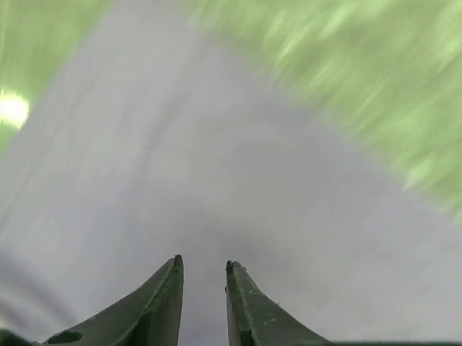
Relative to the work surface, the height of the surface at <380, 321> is 0.000 m.
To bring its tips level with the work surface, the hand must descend 0.104 m.
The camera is 0.247 m above the work surface.
